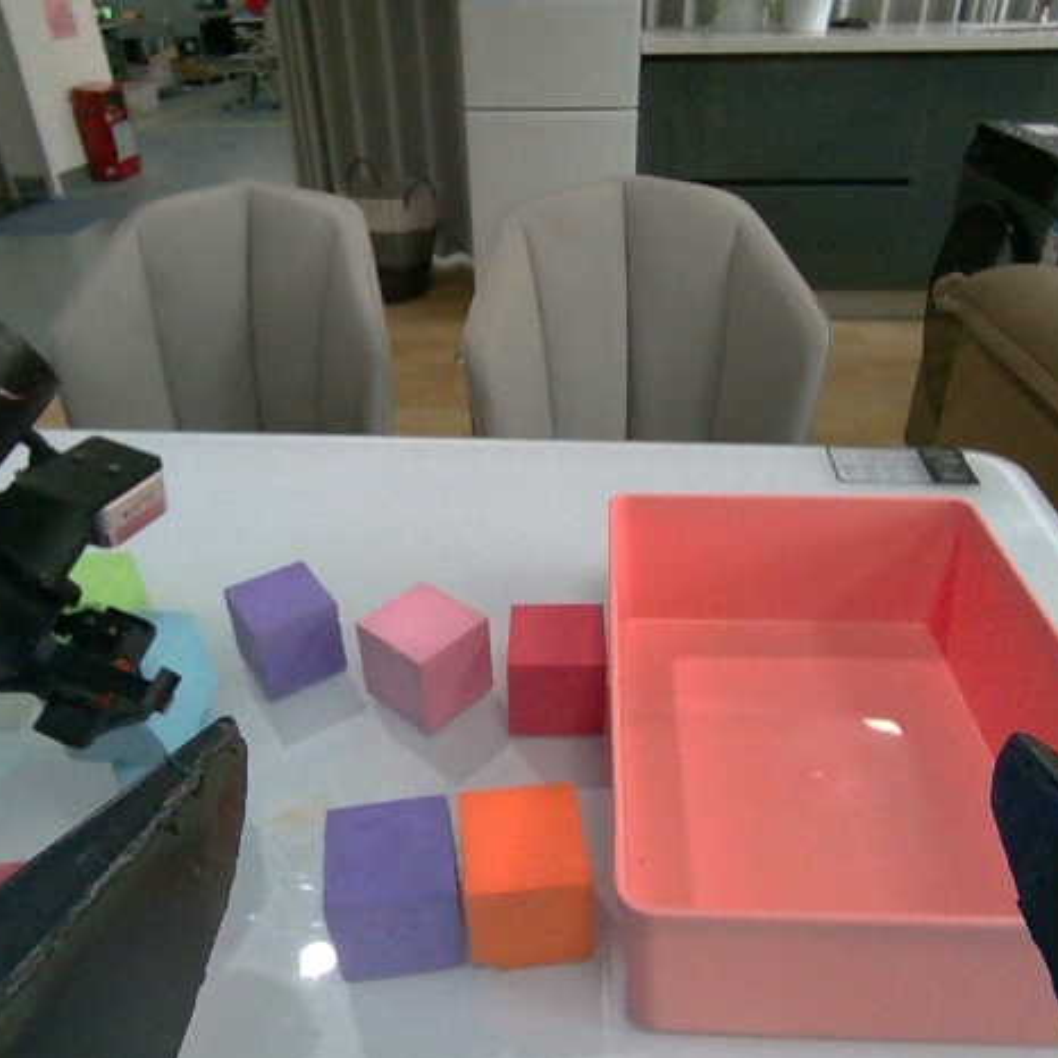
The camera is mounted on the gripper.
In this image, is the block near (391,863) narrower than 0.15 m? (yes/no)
Yes.

